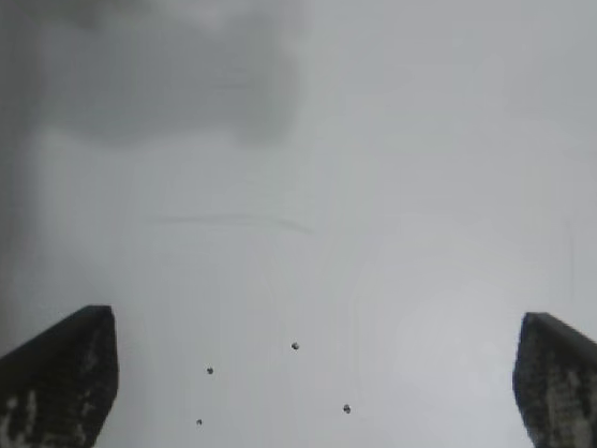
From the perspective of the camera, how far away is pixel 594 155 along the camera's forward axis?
0.990 feet

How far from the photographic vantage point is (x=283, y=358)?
0.317 metres

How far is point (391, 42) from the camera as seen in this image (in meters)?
0.301

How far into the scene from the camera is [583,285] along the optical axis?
1.010 feet

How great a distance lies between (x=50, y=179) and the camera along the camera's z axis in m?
0.314

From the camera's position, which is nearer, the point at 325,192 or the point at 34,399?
the point at 34,399

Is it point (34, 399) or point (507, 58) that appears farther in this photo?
point (507, 58)

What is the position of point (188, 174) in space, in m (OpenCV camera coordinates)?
(-0.062, -0.028, 0.311)

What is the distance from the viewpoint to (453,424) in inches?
12.48

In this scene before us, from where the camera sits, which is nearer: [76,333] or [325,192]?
[76,333]

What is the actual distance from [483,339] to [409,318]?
0.043 metres

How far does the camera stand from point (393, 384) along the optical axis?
31.7 centimetres

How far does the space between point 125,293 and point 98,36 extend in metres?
0.144

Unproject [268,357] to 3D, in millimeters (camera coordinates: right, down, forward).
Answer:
(-17, 76, 317)

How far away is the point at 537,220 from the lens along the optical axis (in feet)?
1.003

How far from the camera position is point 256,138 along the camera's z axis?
1.012 ft

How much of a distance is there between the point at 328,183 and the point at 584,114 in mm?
147

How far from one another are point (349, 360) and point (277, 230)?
0.279 feet

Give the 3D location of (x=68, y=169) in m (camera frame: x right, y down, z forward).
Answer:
(-0.129, -0.030, 0.314)

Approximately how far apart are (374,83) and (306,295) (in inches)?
4.95

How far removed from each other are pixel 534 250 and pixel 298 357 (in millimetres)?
146
